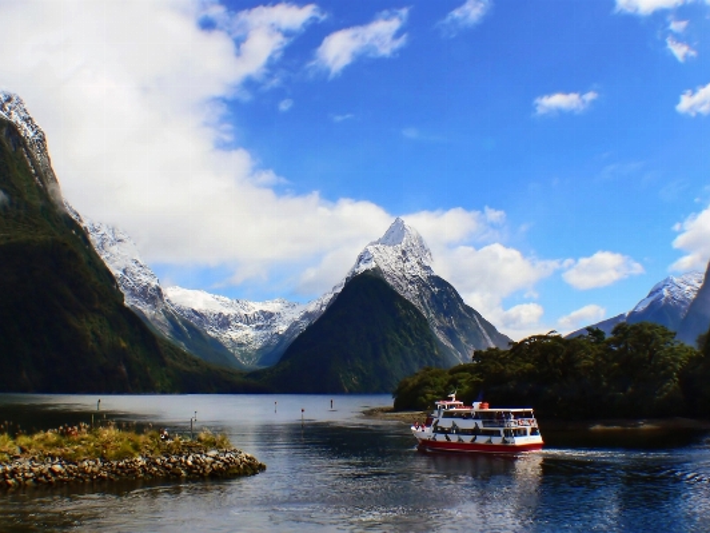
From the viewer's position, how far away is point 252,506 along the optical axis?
60.4 m

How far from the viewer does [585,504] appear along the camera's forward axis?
63150 mm

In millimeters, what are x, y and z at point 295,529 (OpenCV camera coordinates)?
(-4668, 20611, 52486)

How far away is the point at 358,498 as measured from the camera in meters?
65.7

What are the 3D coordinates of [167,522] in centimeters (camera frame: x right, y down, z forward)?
(-1491, 2035, 5305)

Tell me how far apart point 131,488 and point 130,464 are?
18.7 ft

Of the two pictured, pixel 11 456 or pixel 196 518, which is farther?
pixel 11 456

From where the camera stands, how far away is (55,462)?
228ft

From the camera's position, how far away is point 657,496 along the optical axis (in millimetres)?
66563

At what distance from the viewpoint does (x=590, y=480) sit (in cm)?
7621

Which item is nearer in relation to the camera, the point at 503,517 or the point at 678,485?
the point at 503,517

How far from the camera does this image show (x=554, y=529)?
177 feet

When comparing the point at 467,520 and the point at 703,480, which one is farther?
the point at 703,480

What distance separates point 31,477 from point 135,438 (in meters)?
13.7

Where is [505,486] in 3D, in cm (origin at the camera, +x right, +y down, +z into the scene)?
(1663, 2438, 7440)

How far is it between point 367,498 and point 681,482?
35.4 m

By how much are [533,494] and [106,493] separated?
42.5 m

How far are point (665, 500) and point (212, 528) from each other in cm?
4285

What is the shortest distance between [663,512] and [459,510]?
58.7ft

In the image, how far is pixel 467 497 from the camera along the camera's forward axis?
6753cm

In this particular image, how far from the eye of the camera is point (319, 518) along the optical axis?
185 ft
